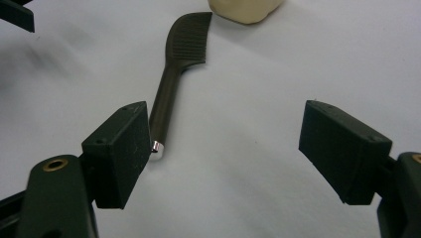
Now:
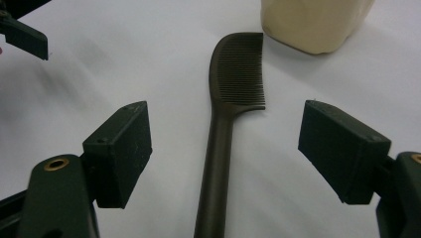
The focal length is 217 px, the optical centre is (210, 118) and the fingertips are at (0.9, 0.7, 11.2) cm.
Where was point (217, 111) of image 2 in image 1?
[169, 65]
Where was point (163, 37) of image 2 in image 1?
[133, 20]
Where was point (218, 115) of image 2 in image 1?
[169, 67]
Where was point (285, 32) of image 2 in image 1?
[225, 8]
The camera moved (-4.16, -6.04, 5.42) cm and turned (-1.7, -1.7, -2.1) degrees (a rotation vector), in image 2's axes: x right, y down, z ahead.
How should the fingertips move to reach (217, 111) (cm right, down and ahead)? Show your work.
Match in image 1: (169, 65)
Lens distortion: small
Corrected for the turn = (169, 65) rotated by (1.7, 1.7, 2.1) degrees = (177, 57)
Shift in y = 57 − 111 = -54 px
Pixels from centre = 57 − 118 = -61 px
Depth = (focal length × move down − pixels from centre × move ahead) / shift = (217 × (-6.04) − (-61) × 5.42) / (-54) = (-1310.68 − (-330.62)) / (-54) = -980.06 / (-54) = 18.1 cm
Right of the camera = (x − centre x) × depth / focal length = (217 − 210) × 18.1 / 217 = 0.6 cm
Down from the camera = (y − centre y) × depth / focal length = (111 − 118) × 18.1 / 217 = -0.6 cm
Offset = (right, down, depth) − fingertips = (0.6, -0.6, 18.1) − (0.9, 0.7, 11.2) = (-0.3, -1.3, 6.9) cm
Between the fingers? no
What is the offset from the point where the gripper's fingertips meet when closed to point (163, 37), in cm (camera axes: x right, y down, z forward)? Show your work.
Match in image 1: (133, 20)
Lens distortion: small
Corrected for the turn = (133, 20) rotated by (1.7, 1.7, 2.1) degrees = (143, 10)
Shift in y = 10 − 37 = -27 px
Pixels from centre = 10 − 118 = -108 px
Depth = (focal length × move down − pixels from centre × move ahead) / shift = (217 × (-6.04) − (-108) × 5.42) / (-27) = (-1310.68 − (-585.36)) / (-27) = -725.32 / (-27) = 26.9 cm
Right of the camera ≈ -5.8 cm
Down from the camera ≈ -10.2 cm
Offset = (right, down, depth) − fingertips = (-5.8, -10.2, 26.9) − (0.9, 0.7, 11.2) = (-6.7, -10.9, 15.7) cm
Between the fingers? no
